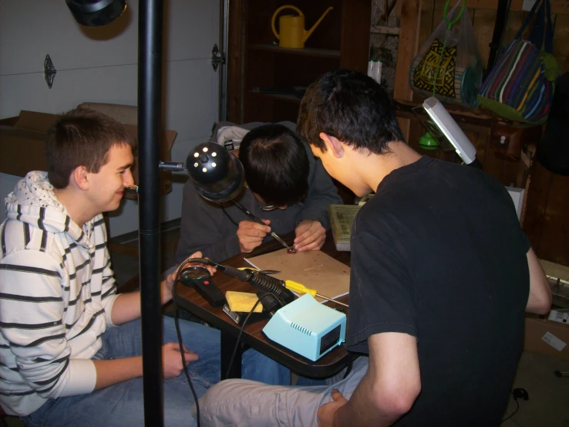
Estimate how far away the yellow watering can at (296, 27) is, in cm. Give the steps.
Opposite edges: (276, 9), (332, 9)
Actual size ≈ 35.3 cm
Apparent size = 332 - 276 = 56 px
Focal length ≈ 520 px
Distance from the camera = focal length * actual size / apparent size = 520 * 35.3 / 56 = 327.8 cm
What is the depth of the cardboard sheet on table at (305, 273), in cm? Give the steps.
Opposite edges: (251, 257), (348, 293)
Actual size ≈ 31.2 cm
Apparent size = sqrt((348 - 251)^2 + (293 - 257)^2) = 103 px
Distance from the camera = focal length * actual size / apparent size = 520 * 31.2 / 103 = 157.5 cm
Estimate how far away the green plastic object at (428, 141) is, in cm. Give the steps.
Opposite edges: (418, 143), (438, 143)
Actual size ≈ 10.9 cm
Apparent size = 438 - 418 = 20 px
Distance from the camera = focal length * actual size / apparent size = 520 * 10.9 / 20 = 283.4 cm
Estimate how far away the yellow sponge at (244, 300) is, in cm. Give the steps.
Opposite edges: (226, 302), (261, 303)
Actual size ≈ 9.0 cm
Apparent size = sqrt((261 - 226)^2 + (303 - 302)^2) = 35 px
Distance from the camera = focal length * actual size / apparent size = 520 * 9.0 / 35 = 133.7 cm
